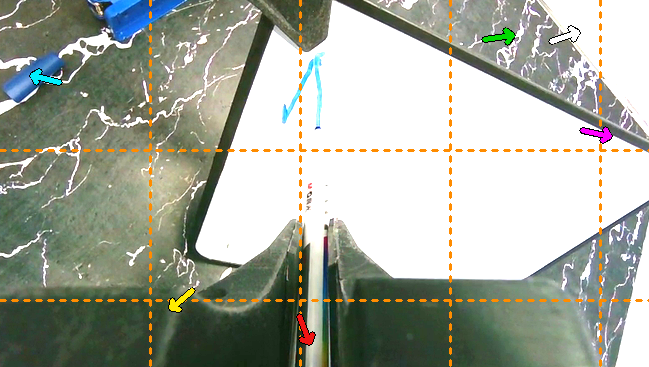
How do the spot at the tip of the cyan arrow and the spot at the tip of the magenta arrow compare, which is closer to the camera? The spot at the tip of the magenta arrow.
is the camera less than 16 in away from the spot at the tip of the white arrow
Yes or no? No.
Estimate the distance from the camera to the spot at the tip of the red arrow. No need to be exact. About 4 in.
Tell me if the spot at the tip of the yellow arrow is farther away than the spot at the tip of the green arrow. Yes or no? No.
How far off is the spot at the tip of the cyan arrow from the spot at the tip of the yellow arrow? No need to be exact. About 12 in.
